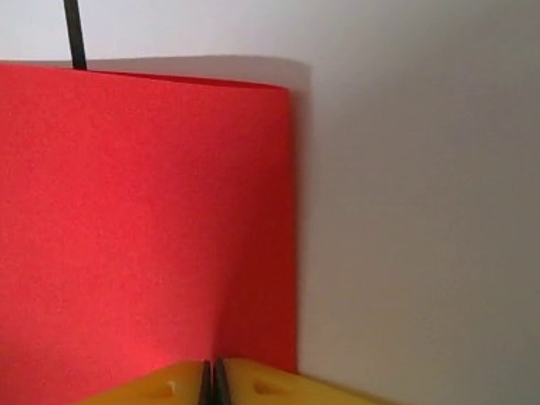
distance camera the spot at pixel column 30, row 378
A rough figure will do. 0.13 m.
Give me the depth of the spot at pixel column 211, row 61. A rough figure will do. About 0.08 m.
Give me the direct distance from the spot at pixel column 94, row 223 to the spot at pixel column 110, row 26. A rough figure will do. I get 0.04 m.
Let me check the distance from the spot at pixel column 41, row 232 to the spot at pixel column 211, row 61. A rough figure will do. The distance is about 0.06 m.
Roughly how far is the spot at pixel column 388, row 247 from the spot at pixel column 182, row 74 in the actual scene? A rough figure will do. Around 0.04 m.
